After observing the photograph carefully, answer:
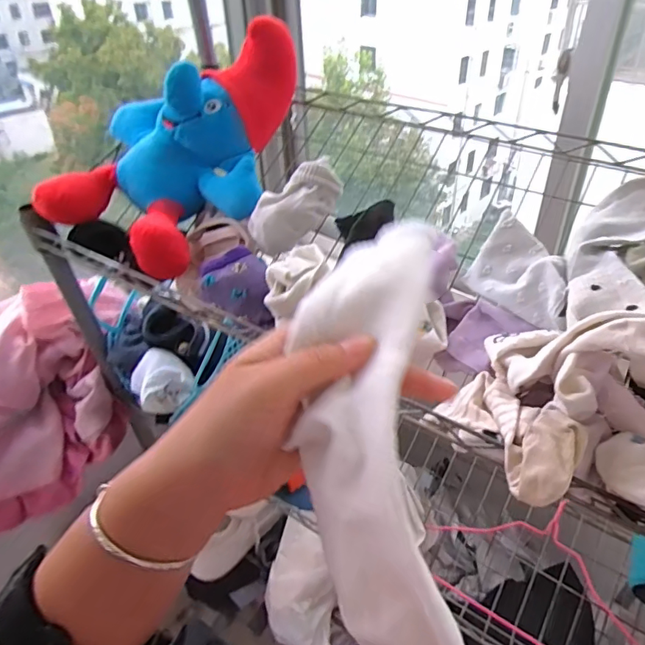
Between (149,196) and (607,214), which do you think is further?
(149,196)

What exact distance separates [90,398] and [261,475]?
0.61 metres

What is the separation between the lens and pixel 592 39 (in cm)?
55.9

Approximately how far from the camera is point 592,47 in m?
0.57

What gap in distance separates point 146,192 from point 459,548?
802mm

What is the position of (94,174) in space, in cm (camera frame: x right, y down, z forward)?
(-26.6, -18.0, 61.4)

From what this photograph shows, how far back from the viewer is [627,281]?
1.244ft

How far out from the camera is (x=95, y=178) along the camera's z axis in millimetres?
617

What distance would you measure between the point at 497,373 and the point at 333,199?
0.30 metres

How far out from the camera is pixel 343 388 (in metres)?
0.25

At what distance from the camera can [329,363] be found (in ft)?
0.84

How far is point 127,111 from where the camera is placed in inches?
25.56

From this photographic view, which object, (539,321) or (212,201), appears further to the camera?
(212,201)

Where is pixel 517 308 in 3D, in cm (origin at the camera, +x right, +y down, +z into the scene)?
(18.6, -1.4, 44.3)

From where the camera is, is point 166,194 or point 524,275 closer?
point 524,275

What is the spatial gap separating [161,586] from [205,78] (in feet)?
1.79

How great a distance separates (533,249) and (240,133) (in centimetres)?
40.3

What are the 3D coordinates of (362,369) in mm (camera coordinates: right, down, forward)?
(22, 24, 257)

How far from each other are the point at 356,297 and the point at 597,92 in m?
0.56

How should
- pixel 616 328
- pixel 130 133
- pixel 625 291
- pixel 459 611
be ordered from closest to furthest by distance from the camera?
pixel 616 328 < pixel 625 291 < pixel 459 611 < pixel 130 133

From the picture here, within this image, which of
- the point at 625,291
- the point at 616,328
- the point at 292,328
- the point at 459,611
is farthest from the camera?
the point at 459,611

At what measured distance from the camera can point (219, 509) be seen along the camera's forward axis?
28.0 centimetres

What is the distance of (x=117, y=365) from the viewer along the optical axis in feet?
2.61
